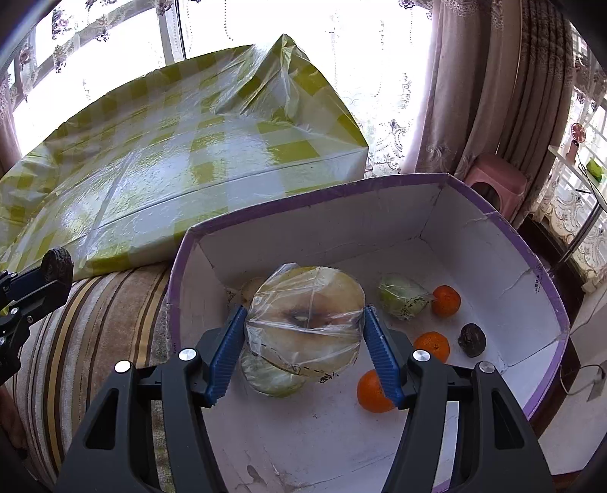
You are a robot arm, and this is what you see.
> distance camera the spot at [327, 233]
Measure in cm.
25.5 cm
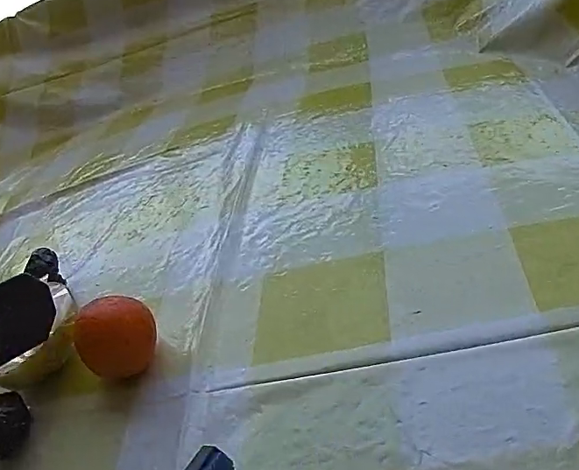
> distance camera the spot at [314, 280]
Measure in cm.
24.0 cm
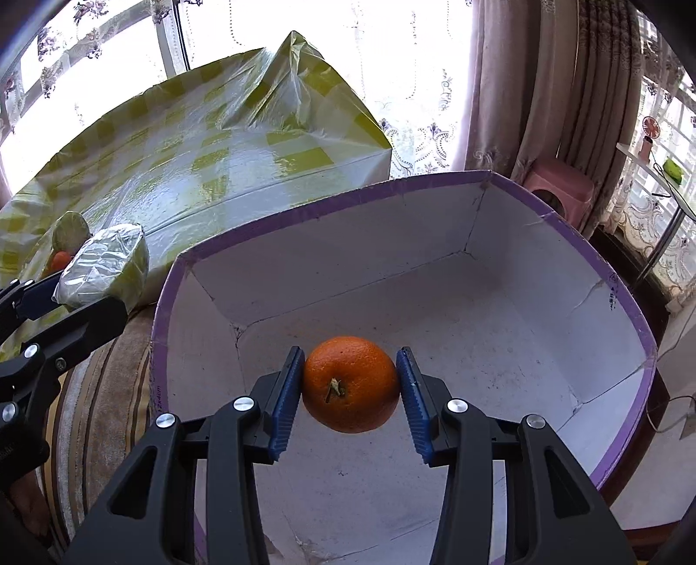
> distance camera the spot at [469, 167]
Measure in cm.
93.5 cm
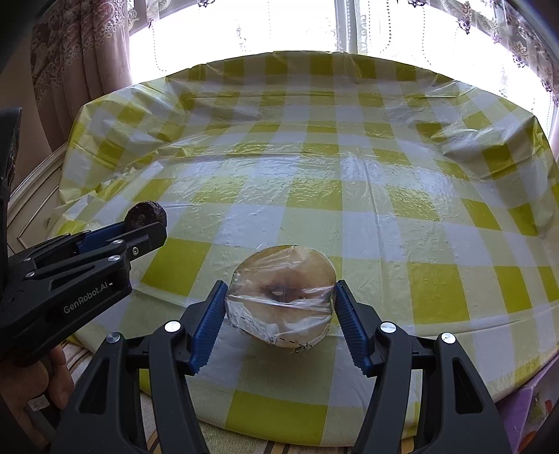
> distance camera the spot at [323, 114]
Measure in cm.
40.0 cm
